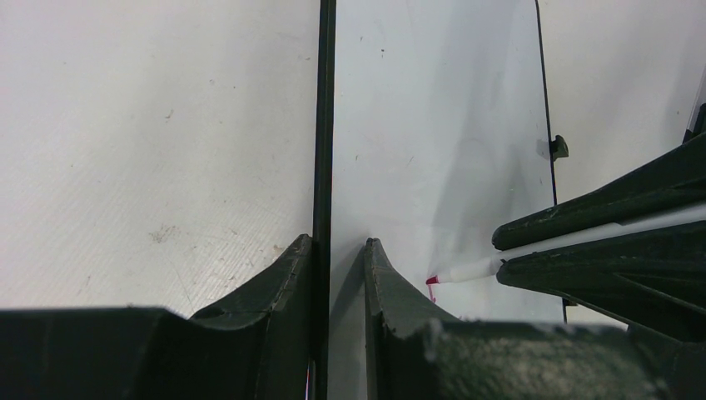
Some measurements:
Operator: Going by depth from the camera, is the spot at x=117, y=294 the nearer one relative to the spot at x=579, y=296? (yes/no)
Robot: No
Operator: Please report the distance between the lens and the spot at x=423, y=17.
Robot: ~189 millimeters
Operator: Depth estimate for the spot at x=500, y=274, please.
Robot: ~144 millimeters
